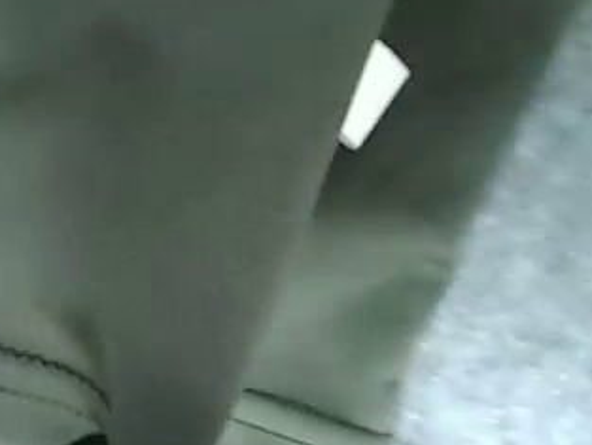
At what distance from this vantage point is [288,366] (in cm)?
15.1

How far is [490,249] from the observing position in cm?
16.7

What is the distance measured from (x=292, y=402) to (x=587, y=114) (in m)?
0.072

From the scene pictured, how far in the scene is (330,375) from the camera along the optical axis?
0.505ft

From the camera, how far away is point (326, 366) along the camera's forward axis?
153 millimetres

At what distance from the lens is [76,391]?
137mm

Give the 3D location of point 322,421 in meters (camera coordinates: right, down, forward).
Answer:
(0.005, 0.036, 0.157)

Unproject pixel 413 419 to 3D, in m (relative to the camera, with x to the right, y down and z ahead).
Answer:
(0.024, 0.040, 0.177)

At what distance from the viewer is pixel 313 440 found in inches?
6.20

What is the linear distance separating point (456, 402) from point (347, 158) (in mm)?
66

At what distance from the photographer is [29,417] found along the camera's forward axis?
13.5 centimetres

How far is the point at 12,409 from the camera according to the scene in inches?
5.28

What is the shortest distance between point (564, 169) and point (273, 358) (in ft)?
0.207

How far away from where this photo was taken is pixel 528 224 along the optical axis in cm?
16.8

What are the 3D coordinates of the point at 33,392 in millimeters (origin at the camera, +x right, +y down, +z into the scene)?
(-43, 28, 135)

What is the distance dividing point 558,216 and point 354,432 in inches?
2.17
